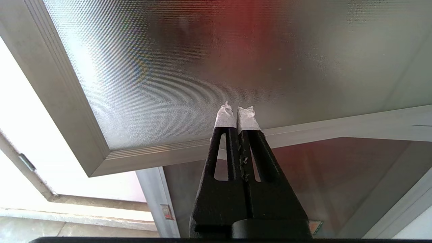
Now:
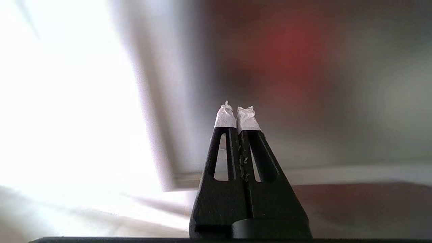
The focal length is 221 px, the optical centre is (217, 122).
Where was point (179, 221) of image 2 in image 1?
[135, 213]
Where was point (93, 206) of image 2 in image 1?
[28, 211]
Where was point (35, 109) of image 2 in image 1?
out of view
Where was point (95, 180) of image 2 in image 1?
[25, 180]
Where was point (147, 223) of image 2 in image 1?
[99, 220]
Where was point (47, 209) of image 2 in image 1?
out of view
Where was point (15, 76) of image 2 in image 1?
out of view
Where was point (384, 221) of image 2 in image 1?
[341, 182]
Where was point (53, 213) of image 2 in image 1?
out of view
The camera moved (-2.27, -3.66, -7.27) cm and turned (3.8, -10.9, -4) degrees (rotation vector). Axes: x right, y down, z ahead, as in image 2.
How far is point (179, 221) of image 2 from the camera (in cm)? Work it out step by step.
Same point in image 1: (135, 213)
Lens distortion: small
Without the rotation = (135, 213) rotated by (-3.8, 10.9, 4) degrees = (172, 221)
Disparity in x = 172 - 179 = -7 px, too small to triangulate
Estimated depth ~ 116.0 cm
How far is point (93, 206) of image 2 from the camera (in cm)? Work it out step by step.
Same point in image 1: (28, 211)
Lens distortion: small
Without the rotation = (28, 211) rotated by (-3.8, 10.9, 4) degrees = (82, 205)
Disparity in x = 82 - 93 = -11 px
Pixels from centre = 82 - 217 = -135 px
Depth = (focal length * move right - pixels from centre * move ahead) / disparity = (221 * (-2.27) - (-135) * (-7.27)) / (-11) = (-501.67 - 981.45) / (-11) = -1483.12 / (-11) = 134.8 cm
